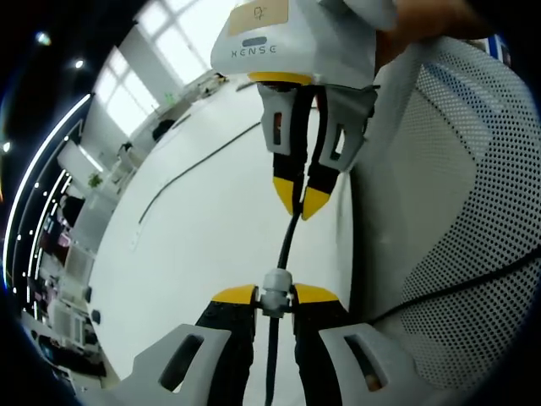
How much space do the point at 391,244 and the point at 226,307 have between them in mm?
197

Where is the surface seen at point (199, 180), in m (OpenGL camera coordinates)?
(-0.194, 0.064, -0.442)

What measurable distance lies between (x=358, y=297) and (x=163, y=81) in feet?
10.188

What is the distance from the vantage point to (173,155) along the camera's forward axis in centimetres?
67.3

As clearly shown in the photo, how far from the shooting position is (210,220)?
33.8cm

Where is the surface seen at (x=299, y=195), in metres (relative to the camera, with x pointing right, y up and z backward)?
(0.024, 0.008, -0.165)

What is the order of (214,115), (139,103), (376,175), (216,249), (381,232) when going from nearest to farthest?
1. (381,232)
2. (376,175)
3. (216,249)
4. (214,115)
5. (139,103)

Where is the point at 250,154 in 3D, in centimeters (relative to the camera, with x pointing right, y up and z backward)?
(-5.4, 11.9, -40.8)

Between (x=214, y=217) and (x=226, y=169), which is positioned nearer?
(x=214, y=217)

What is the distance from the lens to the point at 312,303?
0.271ft

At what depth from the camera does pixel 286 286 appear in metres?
0.108

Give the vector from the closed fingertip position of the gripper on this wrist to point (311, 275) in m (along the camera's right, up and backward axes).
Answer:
(0.044, -0.029, -0.092)

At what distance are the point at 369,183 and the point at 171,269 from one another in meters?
0.398

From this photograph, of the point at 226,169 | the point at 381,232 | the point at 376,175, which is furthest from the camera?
the point at 226,169

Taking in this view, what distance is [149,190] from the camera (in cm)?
59.3

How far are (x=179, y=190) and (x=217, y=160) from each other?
0.142 metres

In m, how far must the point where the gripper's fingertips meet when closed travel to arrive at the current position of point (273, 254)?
0.130

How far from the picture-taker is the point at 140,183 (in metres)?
0.722

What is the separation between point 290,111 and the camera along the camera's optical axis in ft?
0.379

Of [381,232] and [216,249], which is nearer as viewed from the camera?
[381,232]

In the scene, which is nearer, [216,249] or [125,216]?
[216,249]

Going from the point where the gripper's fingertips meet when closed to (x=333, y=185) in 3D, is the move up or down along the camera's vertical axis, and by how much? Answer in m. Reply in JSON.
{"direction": "up", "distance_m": 0.073}

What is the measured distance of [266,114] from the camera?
0.125 meters

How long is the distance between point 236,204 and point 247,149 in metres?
0.168

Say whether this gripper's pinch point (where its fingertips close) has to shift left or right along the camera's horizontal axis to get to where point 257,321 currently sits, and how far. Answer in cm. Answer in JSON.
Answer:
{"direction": "left", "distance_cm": 2.4}

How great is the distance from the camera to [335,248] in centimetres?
21.4

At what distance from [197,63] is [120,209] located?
2.152m
